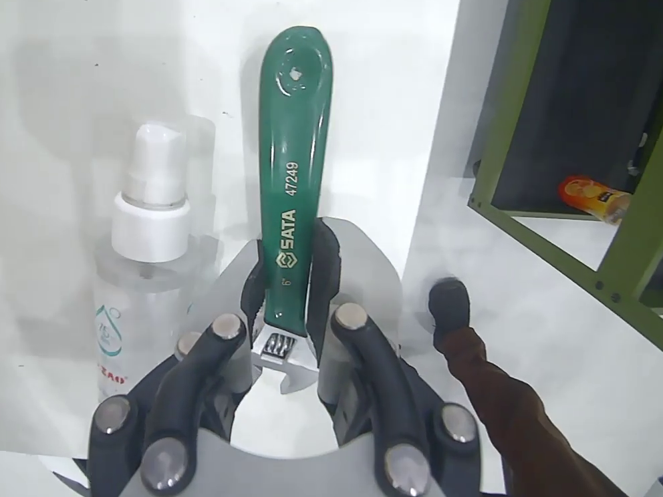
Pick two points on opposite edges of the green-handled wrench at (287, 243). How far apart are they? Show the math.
Physical size ≈ 12.1 cm
Opposite edges: (281, 370), (298, 26)
Size in pixels = sqrt((298 - 281)^2 + (370 - 26)^2) = 344 px
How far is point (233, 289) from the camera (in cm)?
10.2
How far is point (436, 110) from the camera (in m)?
0.116
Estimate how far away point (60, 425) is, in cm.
20.5
